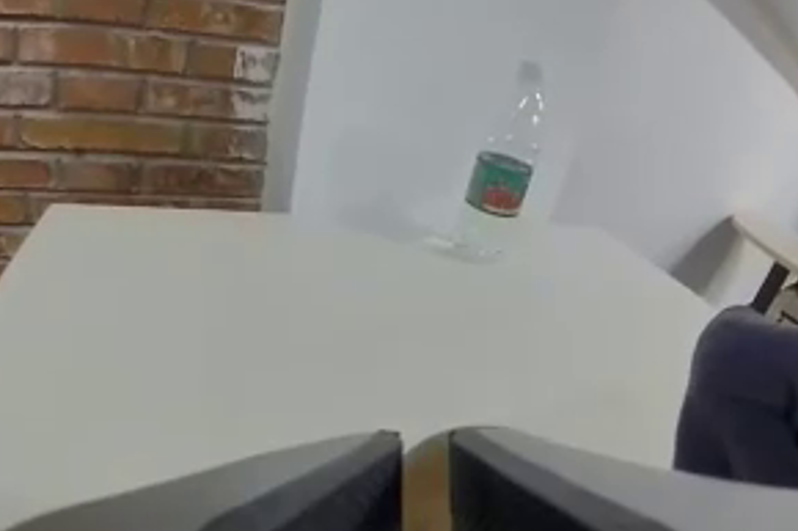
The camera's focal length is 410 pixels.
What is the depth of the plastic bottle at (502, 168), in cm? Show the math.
Real span ≈ 21.3 cm
Endpoints: (477, 257), (533, 64)
Span in pixels = √((533 − 477)² + (257 − 64)²) = 201 px
Depth = focal length × real span ÷ span in pixels = 410 × 21.3 ÷ 201 = 43.4 cm
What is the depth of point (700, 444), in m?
0.140
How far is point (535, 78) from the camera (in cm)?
39.1
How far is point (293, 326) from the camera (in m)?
0.298
